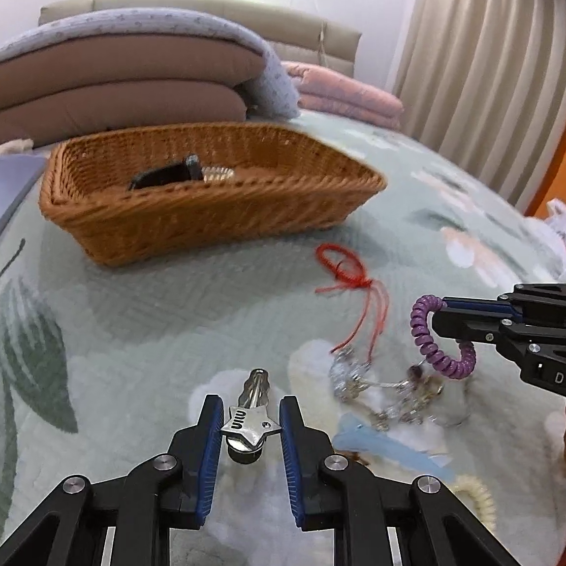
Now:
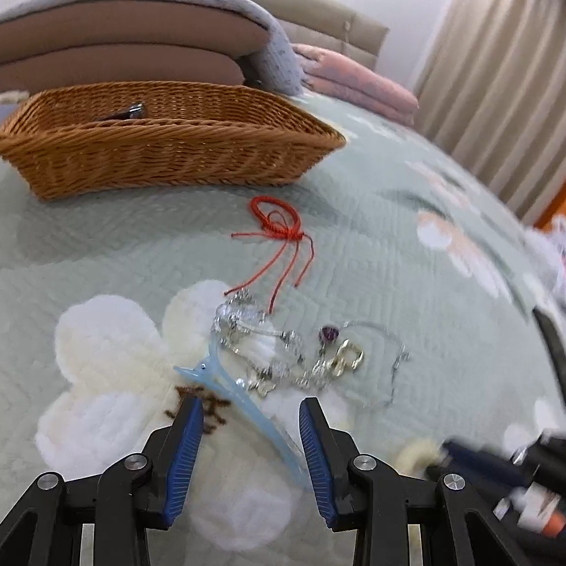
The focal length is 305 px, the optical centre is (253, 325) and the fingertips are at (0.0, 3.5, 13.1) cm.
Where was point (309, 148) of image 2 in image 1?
[359, 194]
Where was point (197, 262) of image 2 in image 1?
[297, 322]
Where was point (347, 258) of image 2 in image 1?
[407, 294]
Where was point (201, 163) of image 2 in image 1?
[265, 218]
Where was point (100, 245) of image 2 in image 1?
[195, 316]
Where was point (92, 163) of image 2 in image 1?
[163, 227]
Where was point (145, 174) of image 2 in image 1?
[212, 233]
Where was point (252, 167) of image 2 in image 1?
[308, 216]
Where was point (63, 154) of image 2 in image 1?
[136, 221]
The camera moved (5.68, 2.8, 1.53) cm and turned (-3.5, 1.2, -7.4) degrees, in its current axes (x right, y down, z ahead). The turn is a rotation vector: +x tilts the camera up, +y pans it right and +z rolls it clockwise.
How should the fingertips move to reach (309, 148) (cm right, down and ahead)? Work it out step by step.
Same point in image 1: (359, 194)
Lens distortion: too large to triangulate
Depth by eye ≈ 21.2 cm
Right of the camera ≈ 4.5 cm
Down from the camera ≈ -14.2 cm
Offset = (right, down, depth) - fingertips = (4.5, -14.2, 21.2) - (0.0, 3.5, 13.1) = (4.5, -17.7, 8.1) cm
Would the fingertips close on that exact spot? no
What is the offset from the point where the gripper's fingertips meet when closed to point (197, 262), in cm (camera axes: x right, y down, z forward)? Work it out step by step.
Same point in image 1: (297, 322)
Lens distortion: small
Without the rotation = (297, 322) rotated by (3.5, -1.2, 7.4) degrees = (292, 309)
Parallax in x = 292 - 197 = 95 px
Pixels from centre = 292 - 253 = 39 px
Depth = (focal length · move right - pixels from centre · move ahead) / parallax = (305 · 5.68 - 39 · 1.53) / 95 = (1732.4 - 59.67) / 95 = 1672.73 / 95 = 17.6 cm
Right of the camera ≈ -3.3 cm
Down from the camera ≈ -3.8 cm
Offset = (right, down, depth) - fingertips = (-3.3, -3.8, 17.6) - (0.0, 3.5, 13.1) = (-3.3, -7.3, 4.5) cm
Would the fingertips close on that exact spot? no
